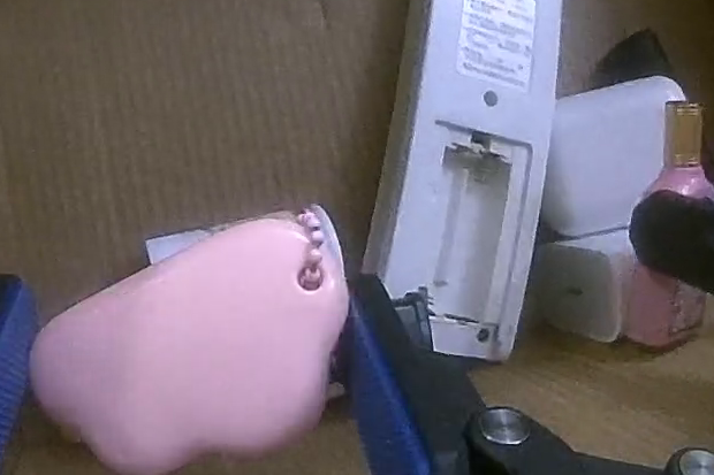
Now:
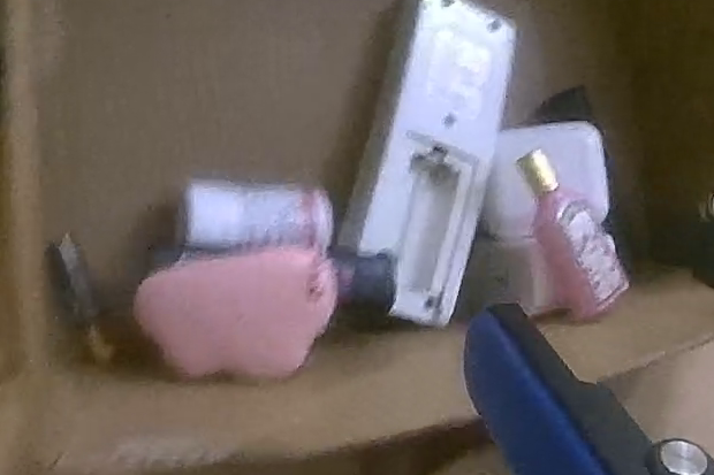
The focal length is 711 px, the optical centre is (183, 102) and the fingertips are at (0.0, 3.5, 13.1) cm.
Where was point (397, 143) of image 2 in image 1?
[425, 134]
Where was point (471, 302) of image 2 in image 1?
[541, 319]
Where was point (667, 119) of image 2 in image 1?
out of view
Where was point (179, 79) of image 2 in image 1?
[136, 87]
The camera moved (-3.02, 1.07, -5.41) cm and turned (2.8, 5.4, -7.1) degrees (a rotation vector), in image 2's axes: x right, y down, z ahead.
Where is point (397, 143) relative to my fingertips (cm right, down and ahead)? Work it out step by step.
Match in image 1: (425, 134)
Lens distortion: small
Corrected for the turn = (425, 134) rotated by (-2.8, -5.4, 7.1) degrees = (346, 193)
Parallax in x = 346 − 397 = -51 px
Pixels from centre = 346 − 183 = 163 px
Depth = (focal length × move right − pixels from centre × move ahead) ÷ parallax = (711 × (-3.02) − 163 × (-5.41)) ÷ (-51) = (-2147.22 − (-881.83)) ÷ (-51) = -1265.39 ÷ (-51) = 24.8 cm
Right of the camera ≈ 7.8 cm
Down from the camera ≈ 1.5 cm
From the fingertips = (right, down, depth) − fingertips = (7.8, 1.5, 24.8) − (0.0, 3.5, 13.1) = (7.8, -2.0, 11.7) cm
Is that point where the fingertips would close? no
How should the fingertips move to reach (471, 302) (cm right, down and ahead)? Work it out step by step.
Match in image 1: (541, 319)
Lens distortion: too large to triangulate
Depth ≈ 25.0 cm
Right of the camera ≈ 11.1 cm
Down from the camera ≈ 7.7 cm
From the fingertips = (right, down, depth) − fingertips = (11.1, 7.7, 25.0) − (0.0, 3.5, 13.1) = (11.1, 4.2, 11.9) cm
Is that point where the fingertips would close? no
